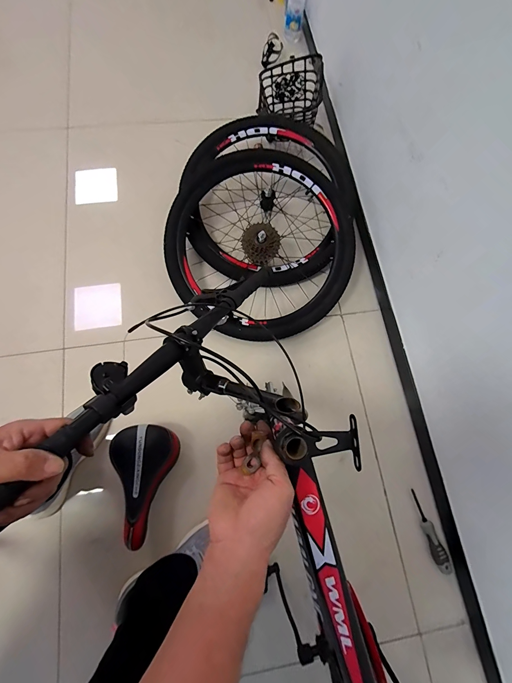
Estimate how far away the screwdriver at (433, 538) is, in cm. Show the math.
Edges: (410, 489), (452, 572)
Physical size across the line of sight ≈ 23.0 cm
Size in pixels = √((452 - 410)² + (572 - 489)²) = 93 px
Focal length ≈ 310 px
Depth = focal length · physical size / size in pixels = 310 · 23.0 / 93 = 76.7 cm
